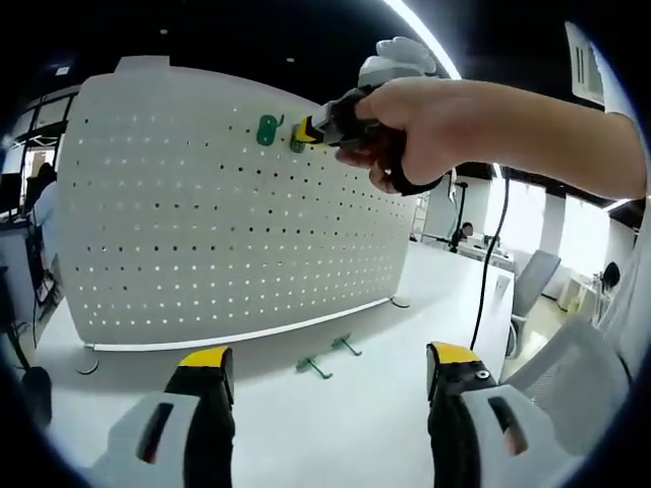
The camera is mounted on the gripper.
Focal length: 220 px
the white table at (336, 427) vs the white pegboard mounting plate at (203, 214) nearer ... The white table
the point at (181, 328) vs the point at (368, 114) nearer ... The point at (368, 114)
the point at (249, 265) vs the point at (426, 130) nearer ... The point at (426, 130)
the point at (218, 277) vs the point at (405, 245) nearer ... The point at (218, 277)
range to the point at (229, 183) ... 24.0 cm
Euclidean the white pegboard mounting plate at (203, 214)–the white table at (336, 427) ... 29.7 cm
